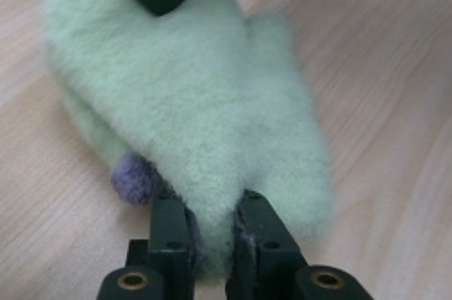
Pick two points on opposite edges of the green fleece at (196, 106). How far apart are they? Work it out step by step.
Physical size ~ 7.8 cm
Opposite edges: (91, 146), (297, 70)
Apparent size = sqrt((297 - 91)**2 + (146 - 70)**2) = 220 px
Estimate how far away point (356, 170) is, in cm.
14.7
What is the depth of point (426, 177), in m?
0.148
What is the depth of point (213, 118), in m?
0.097
